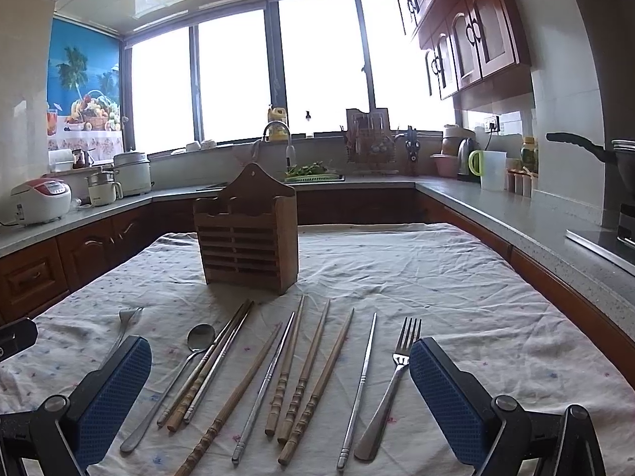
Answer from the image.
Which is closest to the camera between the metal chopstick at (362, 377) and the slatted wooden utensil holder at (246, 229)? The metal chopstick is in front.
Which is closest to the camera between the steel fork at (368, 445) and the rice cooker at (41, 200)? The steel fork is in front.
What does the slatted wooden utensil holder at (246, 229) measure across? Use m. Roughly 0.156 m.
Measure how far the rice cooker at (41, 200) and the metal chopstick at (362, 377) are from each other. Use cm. They're about 145.3 cm apart.
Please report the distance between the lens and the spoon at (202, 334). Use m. Maybe 0.326 m.
